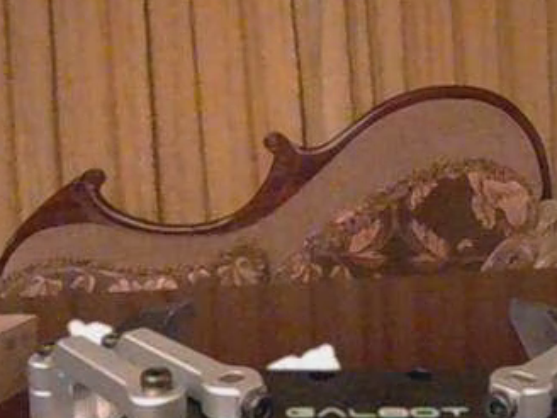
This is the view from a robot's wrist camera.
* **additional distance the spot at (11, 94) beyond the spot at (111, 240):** 0.54 meters
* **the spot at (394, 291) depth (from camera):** 0.74 meters
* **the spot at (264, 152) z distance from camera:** 2.53 meters
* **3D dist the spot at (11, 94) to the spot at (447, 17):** 1.68 meters
